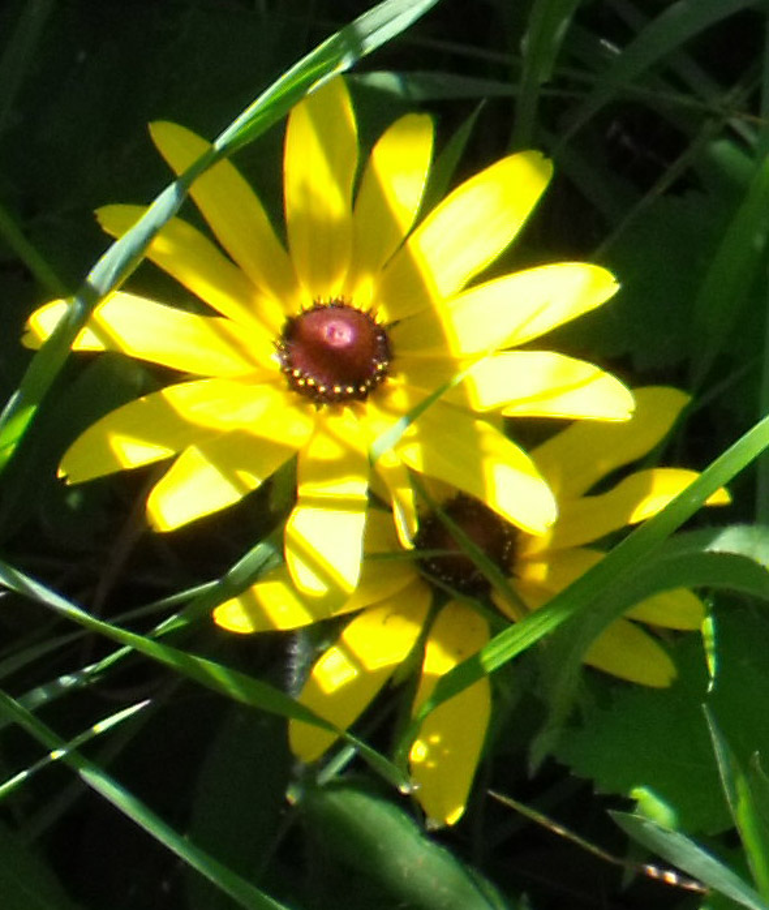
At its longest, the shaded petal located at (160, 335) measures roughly 0.030 m.
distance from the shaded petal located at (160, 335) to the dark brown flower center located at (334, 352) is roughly 0.025 m
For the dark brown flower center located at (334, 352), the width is 0.015 m.
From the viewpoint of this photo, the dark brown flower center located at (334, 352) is 0.300 m away.
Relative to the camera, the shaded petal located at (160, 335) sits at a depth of 0.288 m.
